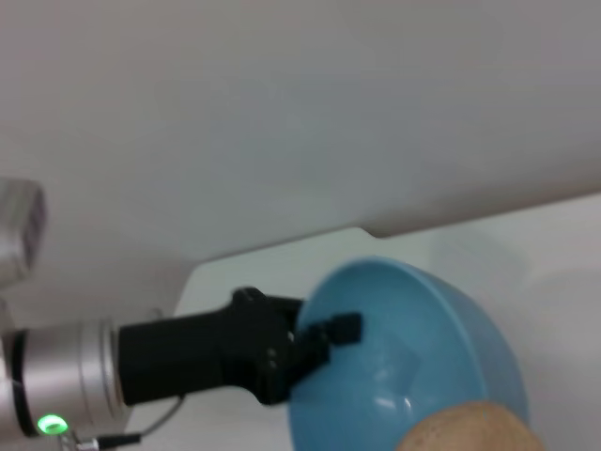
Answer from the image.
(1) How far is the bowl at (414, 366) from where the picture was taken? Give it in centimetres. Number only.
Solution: 35.1
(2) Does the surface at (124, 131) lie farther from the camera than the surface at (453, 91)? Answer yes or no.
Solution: yes
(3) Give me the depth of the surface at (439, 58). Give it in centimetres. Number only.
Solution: 37.3
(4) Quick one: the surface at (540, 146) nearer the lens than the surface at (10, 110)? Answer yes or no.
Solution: yes
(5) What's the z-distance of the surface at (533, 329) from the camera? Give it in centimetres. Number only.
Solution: 39.7
